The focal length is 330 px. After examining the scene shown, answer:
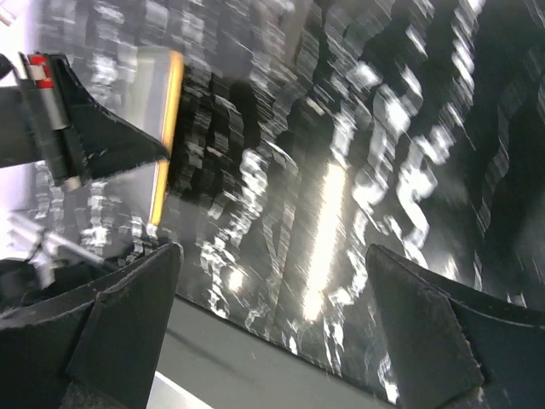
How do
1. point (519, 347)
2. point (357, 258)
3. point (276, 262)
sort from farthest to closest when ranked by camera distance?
1. point (276, 262)
2. point (357, 258)
3. point (519, 347)

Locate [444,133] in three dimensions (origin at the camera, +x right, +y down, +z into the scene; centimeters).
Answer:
(13.9, -6.2, 27.3)

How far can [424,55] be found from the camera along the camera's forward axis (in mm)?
277

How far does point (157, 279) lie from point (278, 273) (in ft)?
0.816

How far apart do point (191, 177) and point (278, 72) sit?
16.8 centimetres

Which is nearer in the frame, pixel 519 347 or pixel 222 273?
pixel 519 347

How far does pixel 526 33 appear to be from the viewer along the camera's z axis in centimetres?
24.2

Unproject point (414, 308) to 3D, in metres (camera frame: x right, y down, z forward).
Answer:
(0.041, 0.029, 0.098)

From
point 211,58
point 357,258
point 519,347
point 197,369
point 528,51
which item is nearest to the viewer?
point 519,347

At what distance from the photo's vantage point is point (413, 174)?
287mm

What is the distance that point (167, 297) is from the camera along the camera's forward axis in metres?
0.134

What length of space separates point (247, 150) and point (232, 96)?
0.216 feet

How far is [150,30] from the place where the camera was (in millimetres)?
446

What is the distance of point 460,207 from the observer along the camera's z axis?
0.887 ft

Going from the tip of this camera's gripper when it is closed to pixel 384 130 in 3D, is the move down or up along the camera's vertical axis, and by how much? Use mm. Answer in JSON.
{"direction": "up", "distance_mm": 89}

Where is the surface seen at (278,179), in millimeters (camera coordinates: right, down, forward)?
(2, -31, 357)

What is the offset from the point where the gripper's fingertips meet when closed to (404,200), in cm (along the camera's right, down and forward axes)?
(11.4, -2.6, 14.3)

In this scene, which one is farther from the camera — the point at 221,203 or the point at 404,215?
the point at 221,203

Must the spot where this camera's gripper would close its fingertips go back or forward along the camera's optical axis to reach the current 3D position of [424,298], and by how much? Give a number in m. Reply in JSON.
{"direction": "back", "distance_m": 0.059}

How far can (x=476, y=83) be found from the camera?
25.9cm

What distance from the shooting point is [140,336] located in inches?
4.22

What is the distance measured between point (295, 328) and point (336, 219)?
128 millimetres

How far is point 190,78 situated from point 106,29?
0.198 meters

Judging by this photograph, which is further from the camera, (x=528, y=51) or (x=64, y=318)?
(x=528, y=51)

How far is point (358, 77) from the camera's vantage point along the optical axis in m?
0.306

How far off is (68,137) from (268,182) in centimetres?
18.9

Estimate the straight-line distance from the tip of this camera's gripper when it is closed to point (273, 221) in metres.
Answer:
0.214
